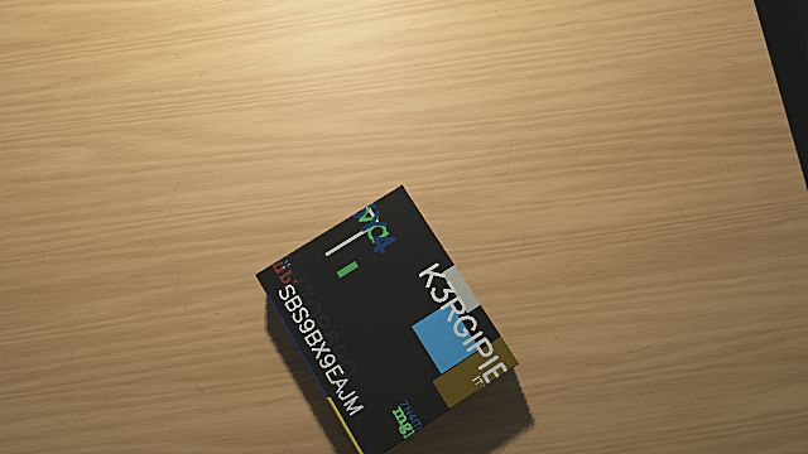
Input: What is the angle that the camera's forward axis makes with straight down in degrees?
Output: 11
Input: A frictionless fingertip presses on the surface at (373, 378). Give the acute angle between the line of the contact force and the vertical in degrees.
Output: 0
